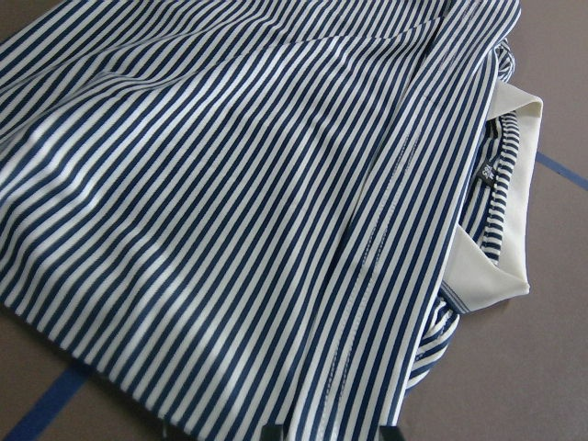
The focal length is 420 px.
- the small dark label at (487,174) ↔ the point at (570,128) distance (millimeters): 131
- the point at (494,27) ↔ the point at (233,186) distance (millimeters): 245
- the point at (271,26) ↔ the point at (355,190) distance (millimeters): 144
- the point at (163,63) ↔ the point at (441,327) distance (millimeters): 217
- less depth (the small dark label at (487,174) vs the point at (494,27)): small dark label at (487,174)
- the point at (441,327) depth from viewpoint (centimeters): 21.4
